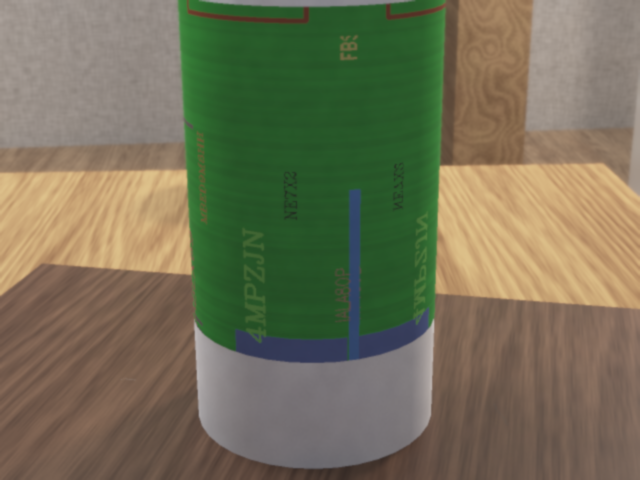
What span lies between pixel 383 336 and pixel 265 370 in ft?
0.134

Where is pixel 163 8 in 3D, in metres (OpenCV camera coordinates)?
(-0.481, -0.711, 3.197)

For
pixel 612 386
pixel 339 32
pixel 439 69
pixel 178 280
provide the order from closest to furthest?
1. pixel 339 32
2. pixel 439 69
3. pixel 612 386
4. pixel 178 280

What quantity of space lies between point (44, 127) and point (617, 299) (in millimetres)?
2990

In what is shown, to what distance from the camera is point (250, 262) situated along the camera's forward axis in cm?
33.4

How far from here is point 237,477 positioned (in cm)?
35.0

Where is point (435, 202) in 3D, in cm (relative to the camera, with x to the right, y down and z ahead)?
(3.9, -1.3, 35.3)

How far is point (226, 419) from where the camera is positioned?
36.3 centimetres

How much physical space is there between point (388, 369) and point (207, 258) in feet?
0.234

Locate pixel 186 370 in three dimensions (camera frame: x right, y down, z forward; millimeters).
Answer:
(-54, 53, 424)

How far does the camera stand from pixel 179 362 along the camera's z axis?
0.431 meters

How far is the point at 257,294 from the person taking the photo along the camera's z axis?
1.106 feet

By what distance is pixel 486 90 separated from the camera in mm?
1835

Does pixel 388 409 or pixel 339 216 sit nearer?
pixel 339 216

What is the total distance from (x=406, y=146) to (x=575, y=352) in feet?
0.512

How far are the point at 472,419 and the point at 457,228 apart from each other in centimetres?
21.7

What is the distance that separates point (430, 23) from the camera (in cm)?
32.4

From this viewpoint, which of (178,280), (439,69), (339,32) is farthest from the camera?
(178,280)

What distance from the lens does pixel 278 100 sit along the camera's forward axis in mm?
313

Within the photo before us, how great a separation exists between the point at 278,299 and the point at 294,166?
1.78 inches

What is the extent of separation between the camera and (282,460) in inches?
14.00

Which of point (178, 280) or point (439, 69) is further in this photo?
point (178, 280)

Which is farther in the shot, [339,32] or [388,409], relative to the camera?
[388,409]
